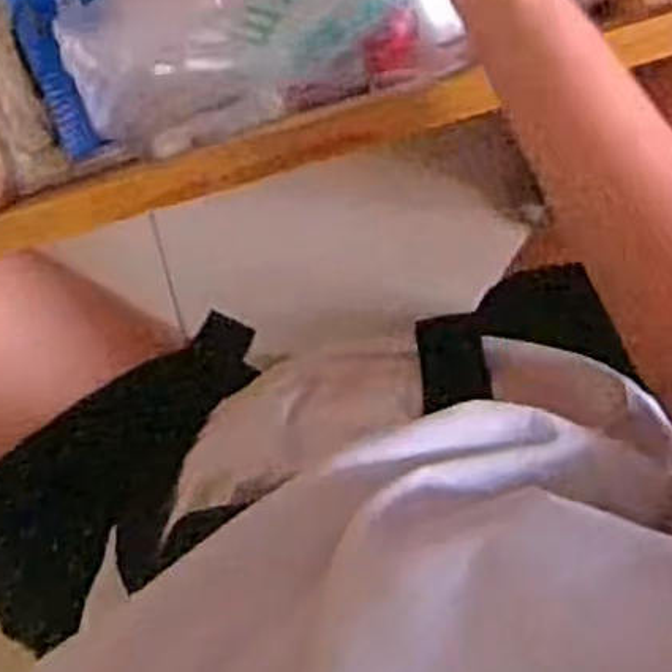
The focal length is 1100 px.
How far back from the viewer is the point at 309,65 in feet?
1.861

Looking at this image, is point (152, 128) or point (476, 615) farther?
point (152, 128)

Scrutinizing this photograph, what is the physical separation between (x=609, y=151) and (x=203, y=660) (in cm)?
28.5

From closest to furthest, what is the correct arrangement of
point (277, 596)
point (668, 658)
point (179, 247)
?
point (668, 658) < point (277, 596) < point (179, 247)

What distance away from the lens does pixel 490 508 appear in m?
0.348

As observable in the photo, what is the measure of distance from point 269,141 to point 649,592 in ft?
1.071

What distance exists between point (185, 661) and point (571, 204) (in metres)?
0.277

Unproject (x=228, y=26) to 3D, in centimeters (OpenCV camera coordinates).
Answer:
(-5.1, -14.8, 51.4)

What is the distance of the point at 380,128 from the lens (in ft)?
1.838

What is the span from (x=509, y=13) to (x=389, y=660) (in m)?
0.299

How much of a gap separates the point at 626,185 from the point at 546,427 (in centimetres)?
12.2

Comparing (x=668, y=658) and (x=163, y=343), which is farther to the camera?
(x=163, y=343)

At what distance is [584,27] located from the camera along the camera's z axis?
1.546 ft

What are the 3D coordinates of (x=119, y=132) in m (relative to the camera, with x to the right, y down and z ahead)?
(-0.113, -0.107, 0.564)

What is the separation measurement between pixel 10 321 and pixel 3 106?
0.128 meters

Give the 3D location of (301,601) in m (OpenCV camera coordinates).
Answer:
(-0.010, 0.078, 0.331)

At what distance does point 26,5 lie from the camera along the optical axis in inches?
22.19

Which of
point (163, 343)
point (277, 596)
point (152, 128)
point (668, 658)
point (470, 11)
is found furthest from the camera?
point (163, 343)

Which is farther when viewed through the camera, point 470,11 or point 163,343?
point 163,343

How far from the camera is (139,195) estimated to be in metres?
0.549

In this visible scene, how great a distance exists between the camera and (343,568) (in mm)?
335

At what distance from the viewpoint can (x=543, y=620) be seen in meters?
0.306

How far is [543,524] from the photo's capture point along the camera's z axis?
1.100 feet
